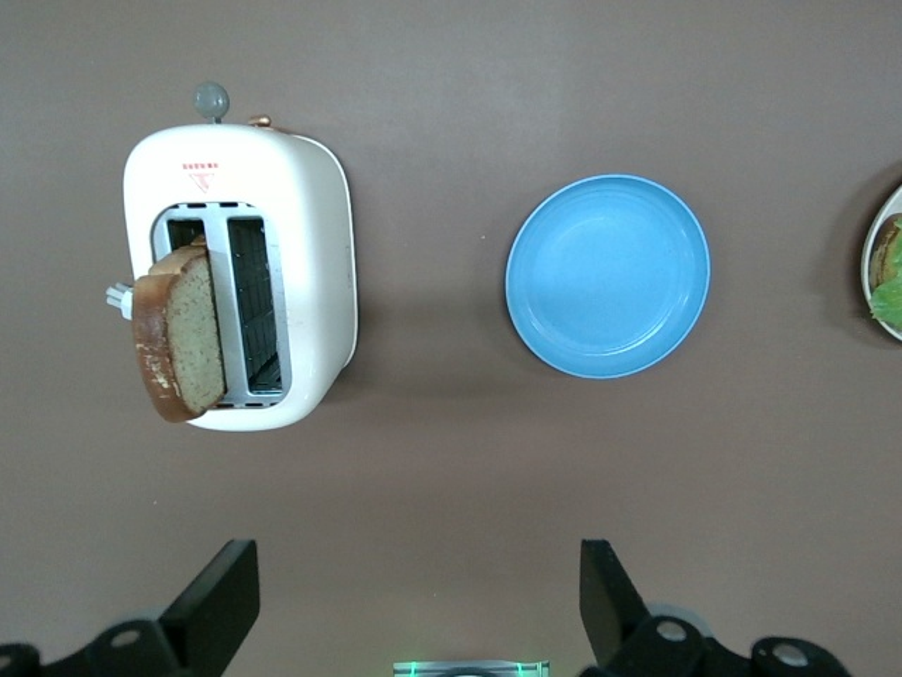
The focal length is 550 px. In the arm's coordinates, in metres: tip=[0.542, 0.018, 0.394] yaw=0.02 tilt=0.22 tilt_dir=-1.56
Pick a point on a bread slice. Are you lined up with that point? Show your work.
Bread slice: pixel (174, 306)
Going straight down, the gripper lands at: (445, 286)
Error right in the image ≈ -0.161 m
Error up in the image ≈ 0.035 m (as if seen from straight overhead; perspective puts the point's pixel below the landing spot)
Image right, in the arm's axes = (cos(yaw), sin(yaw)) = (cos(0.02), sin(0.02)) = (1.000, 0.020)
Image up, in the arm's axes = (-sin(yaw), cos(yaw)) = (-0.020, 1.000)
Move = error right · image right + error up · image up = -0.161 · (1.000, 0.020) + 0.035 · (-0.020, 1.000) = (-0.162, 0.032) m
New position = tip + move = (0.542, 0.018) + (-0.162, 0.032) = (0.380, 0.050) m
Length of the move = √((-0.162)² + 0.032²) = 0.165 m
Lined up (within 0.02 m)? 0.165 ≥ 0.02, so no
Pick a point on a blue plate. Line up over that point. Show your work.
Blue plate: pixel (609, 264)
Going straight down, the gripper lands at: (445, 286)
Error right in the image ≈ 0.163 m
Error up in the image ≈ 0.019 m
Image right, in the arm's axes = (cos(yaw), sin(yaw)) = (cos(0.02), sin(0.02)) = (1.000, 0.020)
Image up, in the arm's axes = (-sin(yaw), cos(yaw)) = (-0.020, 1.000)
Move = error right · image right + error up · image up = 0.163 · (1.000, 0.020) + 0.019 · (-0.020, 1.000) = (0.163, 0.022) m
New position = tip + move = (0.542, 0.018) + (0.163, 0.022) = (0.705, 0.040) m
Length of the move = √(0.163² + 0.022²) = 0.164 m
Already lined up (within 0.02 m)? 0.164 ≥ 0.02, so no
